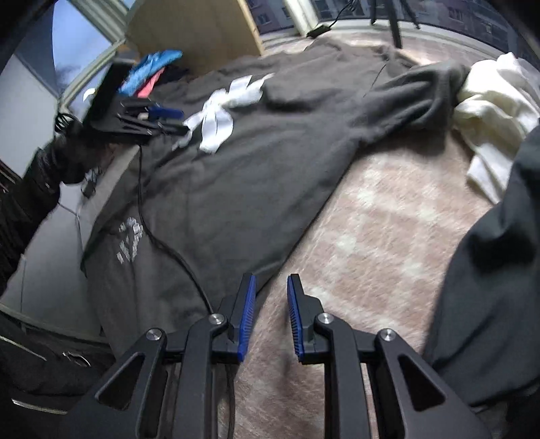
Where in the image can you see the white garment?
[489, 101]

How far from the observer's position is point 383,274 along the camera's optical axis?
102 mm

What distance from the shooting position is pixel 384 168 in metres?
0.128

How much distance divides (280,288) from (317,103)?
171 mm

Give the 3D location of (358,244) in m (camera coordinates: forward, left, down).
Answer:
(0.116, -0.054, 0.011)

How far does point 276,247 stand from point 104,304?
273mm

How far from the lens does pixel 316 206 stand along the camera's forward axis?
138 millimetres

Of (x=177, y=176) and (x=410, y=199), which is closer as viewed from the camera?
(x=410, y=199)

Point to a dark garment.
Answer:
[489,270]

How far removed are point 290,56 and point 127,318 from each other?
45.2 centimetres

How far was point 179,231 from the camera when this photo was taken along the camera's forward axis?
0.191 meters

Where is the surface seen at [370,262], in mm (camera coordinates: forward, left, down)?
(108, -58, 21)

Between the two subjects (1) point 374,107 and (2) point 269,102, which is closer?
(1) point 374,107

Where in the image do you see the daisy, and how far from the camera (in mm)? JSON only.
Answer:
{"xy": [219, 111], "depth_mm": 259}

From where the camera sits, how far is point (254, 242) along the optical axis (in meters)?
0.147

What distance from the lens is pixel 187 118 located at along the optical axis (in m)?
0.306

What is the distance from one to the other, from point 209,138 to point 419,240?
0.800 feet

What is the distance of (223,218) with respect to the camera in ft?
0.555

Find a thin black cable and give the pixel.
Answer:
(176,255)

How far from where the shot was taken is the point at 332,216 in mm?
131

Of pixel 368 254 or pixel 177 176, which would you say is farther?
pixel 177 176
